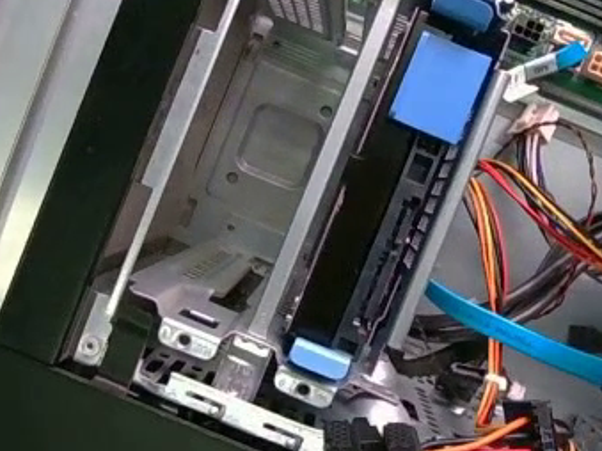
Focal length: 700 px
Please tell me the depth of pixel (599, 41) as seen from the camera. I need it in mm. 322 millimeters
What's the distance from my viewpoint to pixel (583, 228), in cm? 27.0 centimeters
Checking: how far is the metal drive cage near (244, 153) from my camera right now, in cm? 35.2 centimeters
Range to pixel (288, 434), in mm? 192 millimeters
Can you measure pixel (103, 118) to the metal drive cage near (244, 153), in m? 0.172 meters
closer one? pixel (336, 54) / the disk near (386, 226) The disk near (386, 226)
